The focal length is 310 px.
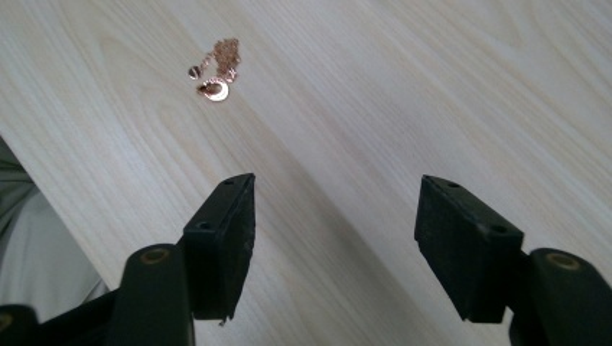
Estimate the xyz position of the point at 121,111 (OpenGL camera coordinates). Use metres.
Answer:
(-0.093, 0.031, -0.158)

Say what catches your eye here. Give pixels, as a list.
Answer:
- chain [225, 54]

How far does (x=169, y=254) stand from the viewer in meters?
0.066

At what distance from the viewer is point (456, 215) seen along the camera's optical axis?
7.9 centimetres

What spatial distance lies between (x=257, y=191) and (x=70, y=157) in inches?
3.73

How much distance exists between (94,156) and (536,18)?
0.785 feet

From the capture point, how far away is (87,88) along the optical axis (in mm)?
160

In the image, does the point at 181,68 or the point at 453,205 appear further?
the point at 181,68

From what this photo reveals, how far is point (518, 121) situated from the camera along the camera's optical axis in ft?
0.514

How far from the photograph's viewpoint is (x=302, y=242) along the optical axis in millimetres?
148

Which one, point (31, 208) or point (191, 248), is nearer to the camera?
point (191, 248)

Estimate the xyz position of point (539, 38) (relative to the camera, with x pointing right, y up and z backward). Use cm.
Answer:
(12.3, 7.1, -16.4)

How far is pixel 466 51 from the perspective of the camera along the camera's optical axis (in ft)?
0.534

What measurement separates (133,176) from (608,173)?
0.762ft

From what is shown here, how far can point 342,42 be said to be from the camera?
0.164m

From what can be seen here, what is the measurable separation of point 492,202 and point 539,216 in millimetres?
23

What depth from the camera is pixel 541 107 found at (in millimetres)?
158

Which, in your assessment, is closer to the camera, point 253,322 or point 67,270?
point 253,322
